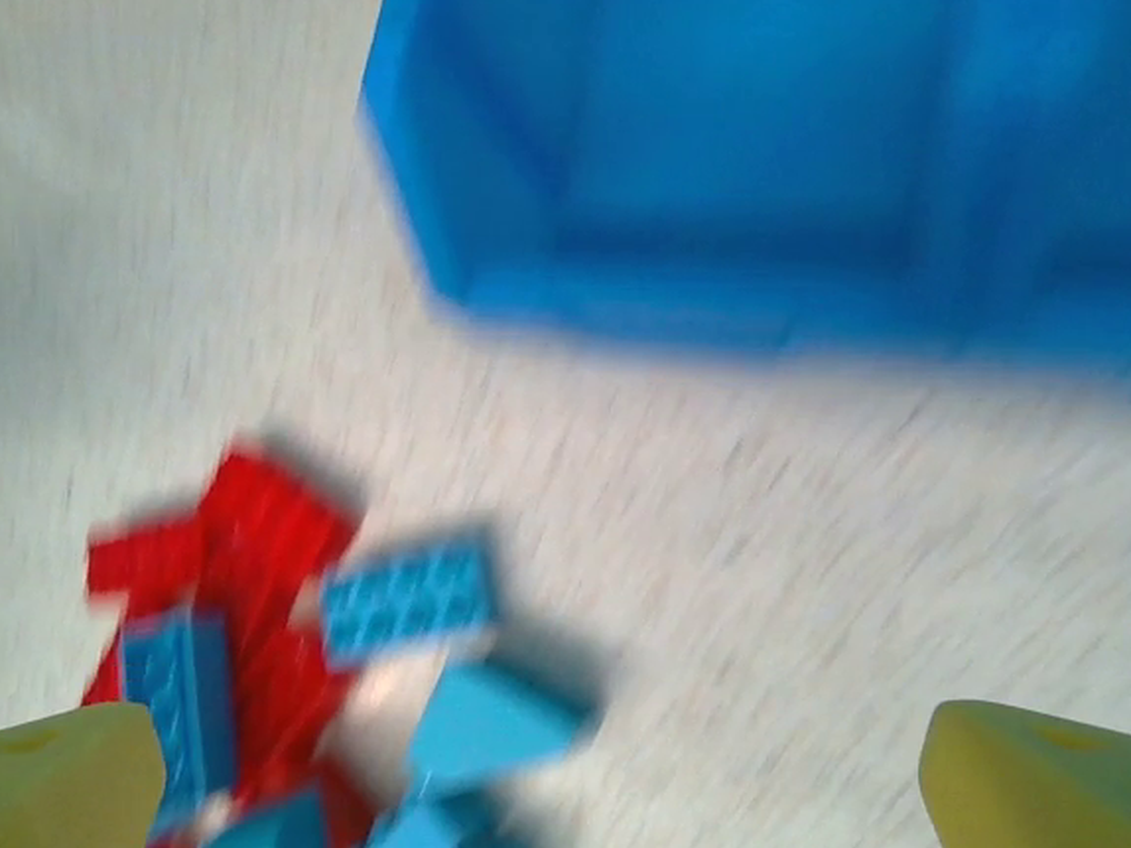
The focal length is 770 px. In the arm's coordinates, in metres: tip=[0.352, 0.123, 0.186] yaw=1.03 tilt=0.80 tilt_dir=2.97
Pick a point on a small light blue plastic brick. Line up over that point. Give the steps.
Small light blue plastic brick: pixel (412, 594)
Spot straight below the gripper: (726, 695)
Error right in the image ≈ -0.104 m
Error up in the image ≈ 0.034 m
Image right, in the arm's axes = (cos(yaw), sin(yaw)) = (cos(1.03), sin(1.03)) = (0.515, 0.857)
Image up, in the arm's axes = (-sin(yaw), cos(yaw)) = (-0.857, 0.515)
Move = error right × image right + error up × image up = -0.104 × (0.515, 0.857) + 0.034 × (-0.857, 0.515) = (-0.083, -0.072) m
Goal = tip + move = (0.352, 0.123) + (-0.083, -0.072) = (0.269, 0.051) m
Distance to move = √((-0.083)² + (-0.072)²) = 0.110 m
Lined up before moving (within 0.02 m)? 0.110 ≥ 0.02, so no
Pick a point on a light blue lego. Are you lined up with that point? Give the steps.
Light blue lego: pixel (491, 722)
Spot straight below the gripper: (726, 695)
Error right in the image ≈ -0.069 m
Error up in the image ≈ -0.008 m
Image right, in the arm's axes = (cos(yaw), sin(yaw)) = (cos(1.03), sin(1.03)) = (0.515, 0.857)
Image up, in the arm's axes = (-sin(yaw), cos(yaw)) = (-0.857, 0.515)
Move = error right × image right + error up × image up = -0.069 × (0.515, 0.857) + (-0.008) × (-0.857, 0.515) = (-0.029, -0.063) m
Goal = tip + move = (0.352, 0.123) + (-0.029, -0.063) = (0.323, 0.060) m
Distance to move = √((-0.029)² + (-0.063)²) = 0.069 m
Lined up (within 0.02 m)? 0.069 ≥ 0.02, so no
